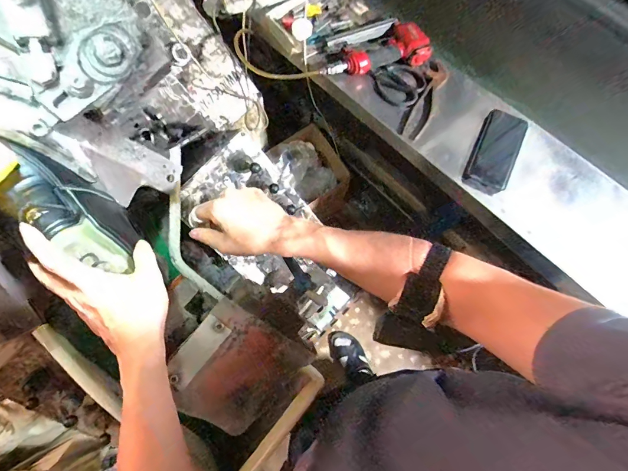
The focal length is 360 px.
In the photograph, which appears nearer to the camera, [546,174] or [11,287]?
[11,287]

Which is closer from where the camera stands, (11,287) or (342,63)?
(11,287)

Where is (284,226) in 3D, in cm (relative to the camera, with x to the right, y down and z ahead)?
(-3.7, -1.1, 43.4)

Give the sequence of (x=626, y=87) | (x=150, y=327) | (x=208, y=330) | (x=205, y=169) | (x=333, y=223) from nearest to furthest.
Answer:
1. (x=150, y=327)
2. (x=208, y=330)
3. (x=205, y=169)
4. (x=626, y=87)
5. (x=333, y=223)

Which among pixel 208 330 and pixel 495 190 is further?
pixel 495 190

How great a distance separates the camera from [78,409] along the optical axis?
65.9 cm

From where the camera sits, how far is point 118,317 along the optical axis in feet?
1.102

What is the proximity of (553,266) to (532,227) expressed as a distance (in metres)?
0.080

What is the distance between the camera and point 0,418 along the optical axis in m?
1.168

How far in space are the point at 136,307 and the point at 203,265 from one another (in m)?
0.323

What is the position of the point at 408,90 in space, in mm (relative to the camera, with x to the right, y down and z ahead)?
(204, -321, 809)

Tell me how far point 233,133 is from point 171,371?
1.776ft

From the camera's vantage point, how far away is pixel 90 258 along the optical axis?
0.350 metres

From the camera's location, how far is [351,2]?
863mm

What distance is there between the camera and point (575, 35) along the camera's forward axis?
90.1 cm

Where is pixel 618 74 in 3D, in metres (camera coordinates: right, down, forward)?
(0.719, -0.383, 0.912)

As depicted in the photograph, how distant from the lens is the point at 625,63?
2.898 ft

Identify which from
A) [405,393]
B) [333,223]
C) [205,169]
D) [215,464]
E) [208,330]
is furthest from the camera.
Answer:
[333,223]

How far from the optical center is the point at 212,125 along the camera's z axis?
3.083 feet

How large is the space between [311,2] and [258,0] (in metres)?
0.126

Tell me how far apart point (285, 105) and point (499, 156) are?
2.825 feet

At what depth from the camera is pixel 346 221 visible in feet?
4.460

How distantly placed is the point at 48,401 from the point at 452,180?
2.921ft
